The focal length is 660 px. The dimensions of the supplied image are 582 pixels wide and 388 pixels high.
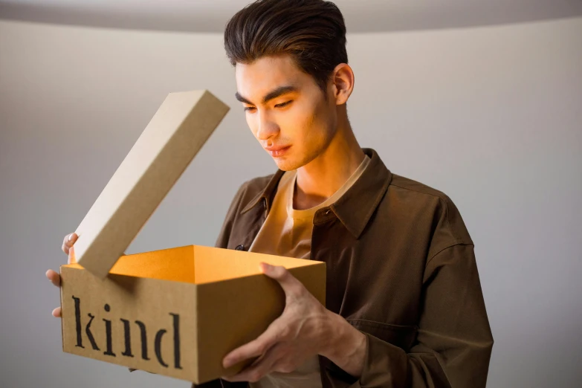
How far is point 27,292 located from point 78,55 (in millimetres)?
817

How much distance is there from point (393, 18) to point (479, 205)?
0.67 m

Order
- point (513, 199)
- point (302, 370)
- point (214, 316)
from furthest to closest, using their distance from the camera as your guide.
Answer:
point (513, 199) → point (302, 370) → point (214, 316)

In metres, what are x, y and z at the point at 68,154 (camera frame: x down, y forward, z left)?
(-0.14, 2.27, 0.76)

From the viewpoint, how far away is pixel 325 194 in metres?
1.27

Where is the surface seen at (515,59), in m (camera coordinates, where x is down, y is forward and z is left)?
(-0.43, 2.11, -0.71)

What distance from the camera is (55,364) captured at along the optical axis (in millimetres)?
2270

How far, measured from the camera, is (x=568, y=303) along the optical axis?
2.04m

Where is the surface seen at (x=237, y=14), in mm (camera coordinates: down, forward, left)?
(-333, 1229, 99)

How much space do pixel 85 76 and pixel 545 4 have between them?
149cm

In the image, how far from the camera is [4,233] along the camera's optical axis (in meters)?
2.19

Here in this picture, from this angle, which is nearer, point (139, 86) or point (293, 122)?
point (293, 122)

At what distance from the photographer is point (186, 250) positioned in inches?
47.2

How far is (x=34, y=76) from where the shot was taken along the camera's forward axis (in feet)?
7.23

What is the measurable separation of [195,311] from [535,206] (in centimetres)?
157

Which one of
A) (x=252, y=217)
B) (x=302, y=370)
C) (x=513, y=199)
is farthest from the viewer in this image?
(x=513, y=199)

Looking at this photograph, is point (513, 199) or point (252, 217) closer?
point (252, 217)

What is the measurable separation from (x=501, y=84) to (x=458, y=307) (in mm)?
1202

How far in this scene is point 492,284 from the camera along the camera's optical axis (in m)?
2.14

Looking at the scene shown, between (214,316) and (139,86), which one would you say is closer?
(214,316)

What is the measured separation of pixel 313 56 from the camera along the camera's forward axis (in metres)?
1.16

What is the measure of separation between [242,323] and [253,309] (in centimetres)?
2

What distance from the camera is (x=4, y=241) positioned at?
2193 mm
